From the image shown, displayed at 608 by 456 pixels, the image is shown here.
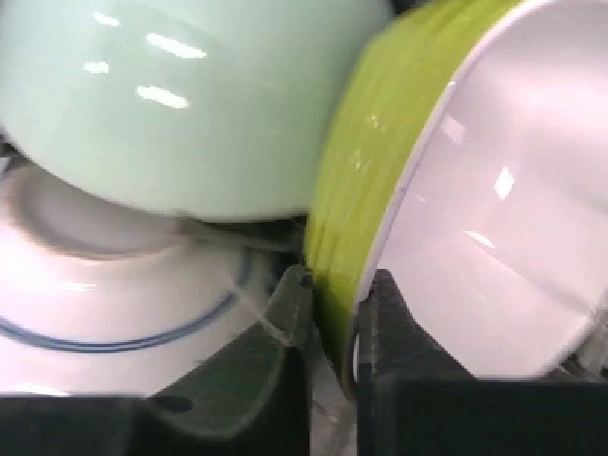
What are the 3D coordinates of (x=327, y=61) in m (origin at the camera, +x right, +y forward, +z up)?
(0.006, 0.154, 0.039)

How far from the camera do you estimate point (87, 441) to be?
0.03m

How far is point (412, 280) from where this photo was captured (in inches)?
6.68

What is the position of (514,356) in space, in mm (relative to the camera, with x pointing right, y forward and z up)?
(58, 176, -35)

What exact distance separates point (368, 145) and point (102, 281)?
70 mm

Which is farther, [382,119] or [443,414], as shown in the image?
[382,119]

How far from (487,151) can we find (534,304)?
47 mm

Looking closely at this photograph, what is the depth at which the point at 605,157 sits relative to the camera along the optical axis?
0.16 m

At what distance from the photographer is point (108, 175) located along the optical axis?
0.15 meters

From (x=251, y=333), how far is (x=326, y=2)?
85 mm

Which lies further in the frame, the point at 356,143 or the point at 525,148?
the point at 525,148

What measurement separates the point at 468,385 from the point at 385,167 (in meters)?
0.09

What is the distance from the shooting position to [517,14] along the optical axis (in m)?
0.11

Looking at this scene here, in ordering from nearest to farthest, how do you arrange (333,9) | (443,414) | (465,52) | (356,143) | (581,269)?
(443,414) < (465,52) < (356,143) < (333,9) < (581,269)

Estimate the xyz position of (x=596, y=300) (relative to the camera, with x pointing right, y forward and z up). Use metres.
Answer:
(0.082, 0.177, -0.020)

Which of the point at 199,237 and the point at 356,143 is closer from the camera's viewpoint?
the point at 356,143

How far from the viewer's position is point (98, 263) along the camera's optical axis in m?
0.16

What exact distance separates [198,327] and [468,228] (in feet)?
0.24

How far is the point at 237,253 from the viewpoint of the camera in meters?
0.18

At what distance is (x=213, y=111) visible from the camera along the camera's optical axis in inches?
5.82

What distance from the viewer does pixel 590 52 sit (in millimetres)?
137

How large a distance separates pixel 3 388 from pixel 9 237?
0.112 feet

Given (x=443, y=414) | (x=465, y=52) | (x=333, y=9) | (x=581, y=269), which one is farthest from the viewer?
(x=581, y=269)
